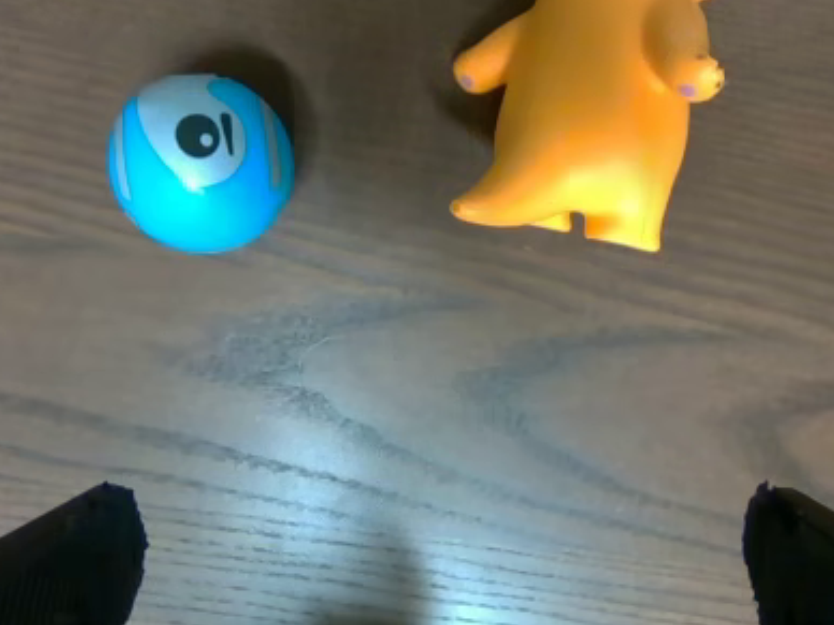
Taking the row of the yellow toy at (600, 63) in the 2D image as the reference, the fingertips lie below it.
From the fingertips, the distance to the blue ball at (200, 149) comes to 150 mm.
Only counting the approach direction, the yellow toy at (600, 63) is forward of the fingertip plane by 146 mm.
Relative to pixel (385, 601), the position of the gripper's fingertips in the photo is higher.
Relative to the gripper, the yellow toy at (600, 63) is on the right.
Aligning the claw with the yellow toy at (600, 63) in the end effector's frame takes 49 mm to the right and 38 mm up.
